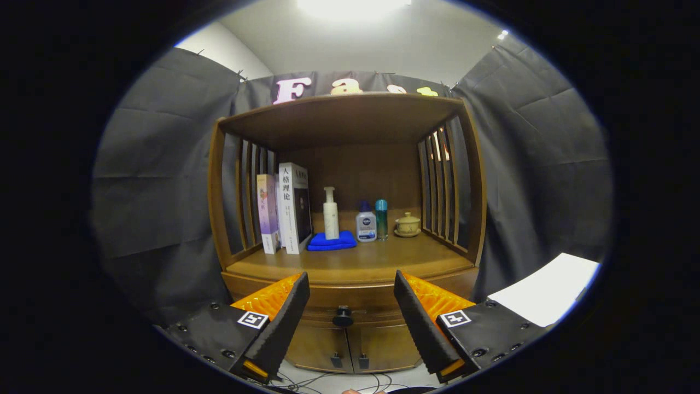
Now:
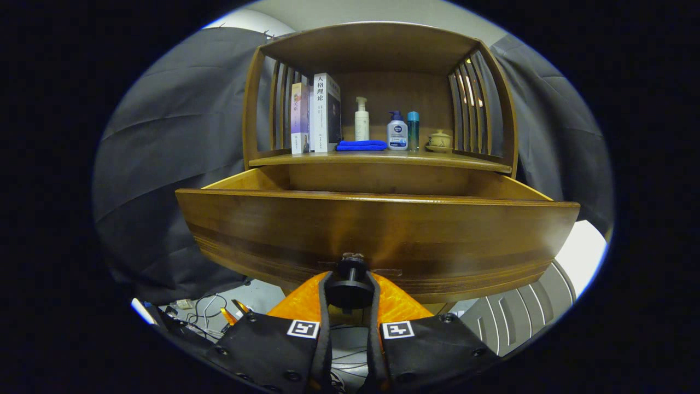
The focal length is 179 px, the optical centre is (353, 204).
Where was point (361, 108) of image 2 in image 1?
[329, 199]
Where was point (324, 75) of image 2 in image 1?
[289, 166]
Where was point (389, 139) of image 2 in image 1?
[358, 232]
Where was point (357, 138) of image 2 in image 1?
[327, 232]
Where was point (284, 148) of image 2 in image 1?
[256, 244]
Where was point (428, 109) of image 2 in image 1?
[396, 185]
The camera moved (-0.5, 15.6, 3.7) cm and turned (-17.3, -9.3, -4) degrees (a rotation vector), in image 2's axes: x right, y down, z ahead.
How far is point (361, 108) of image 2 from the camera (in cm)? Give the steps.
Match in image 1: (329, 199)
Lens distortion: too large to triangulate
Depth by eye ≈ 48.1 cm
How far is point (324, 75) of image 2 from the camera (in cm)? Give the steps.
Match in image 1: (289, 166)
Lens distortion: too large to triangulate
Depth by eye ≈ 35.6 cm
